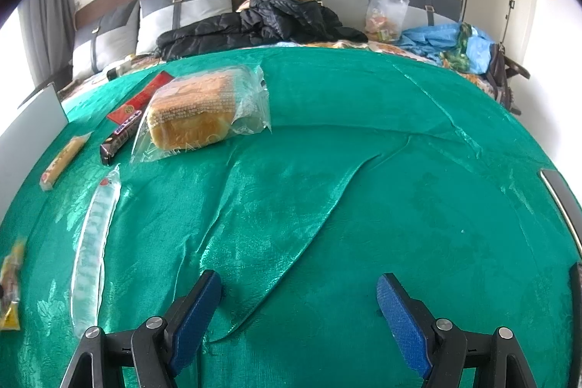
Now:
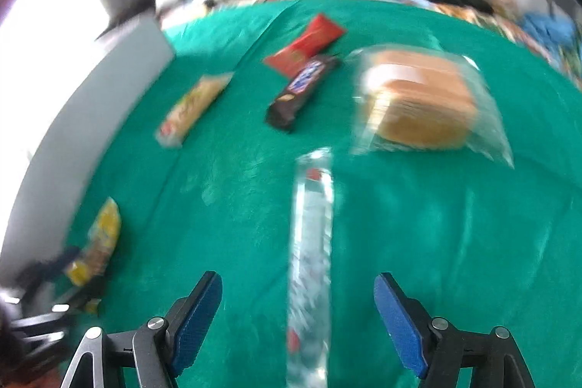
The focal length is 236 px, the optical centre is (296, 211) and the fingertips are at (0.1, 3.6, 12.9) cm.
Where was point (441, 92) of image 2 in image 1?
[190, 95]
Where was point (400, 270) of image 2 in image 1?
[155, 242]
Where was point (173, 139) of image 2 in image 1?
[46, 183]
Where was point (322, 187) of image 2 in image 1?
[109, 190]
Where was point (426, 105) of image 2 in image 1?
[176, 109]
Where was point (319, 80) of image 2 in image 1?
[137, 123]
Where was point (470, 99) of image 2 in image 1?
[215, 90]
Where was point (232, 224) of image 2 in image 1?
[66, 232]
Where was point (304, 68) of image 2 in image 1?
[129, 116]
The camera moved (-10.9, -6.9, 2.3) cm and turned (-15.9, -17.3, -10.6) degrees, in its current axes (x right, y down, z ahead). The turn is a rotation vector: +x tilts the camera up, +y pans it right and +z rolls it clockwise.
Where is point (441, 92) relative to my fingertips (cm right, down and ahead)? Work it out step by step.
Match in image 1: (190, 95)
Lens distortion: too large to triangulate
Depth ≈ 11.7 cm
Right of the camera ≈ 9.4 cm
Down from the camera ≈ -7.7 cm
Offset = (right, down, depth) − fingertips = (9.4, -7.7, 11.7) − (0.1, 3.6, 12.9) = (9.3, -11.3, -1.2) cm
Between the fingers? no
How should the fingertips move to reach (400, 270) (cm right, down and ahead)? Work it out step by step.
Match in image 1: (155, 242)
Lens distortion: too large to triangulate
Depth ≈ 13.0 cm
Right of the camera ≈ 6.4 cm
Down from the camera ≈ 3.5 cm
Offset = (right, down, depth) − fingertips = (6.4, 3.5, 13.0) − (0.1, 3.6, 12.9) = (6.3, -0.1, 0.1) cm
Between the fingers? no
